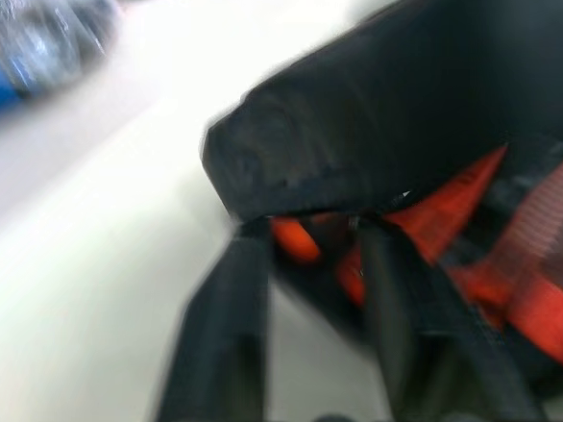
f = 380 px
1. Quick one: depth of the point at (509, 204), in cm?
That's 13.1 centimeters.
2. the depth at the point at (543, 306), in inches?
About 4.3 inches from the camera.
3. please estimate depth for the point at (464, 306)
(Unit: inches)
Roughly 2.6 inches.
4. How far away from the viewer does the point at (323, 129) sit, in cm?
That's 8.5 centimeters.
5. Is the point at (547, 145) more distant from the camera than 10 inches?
nope
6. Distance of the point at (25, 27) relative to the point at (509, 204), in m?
Roughly 0.317 meters in a straight line.
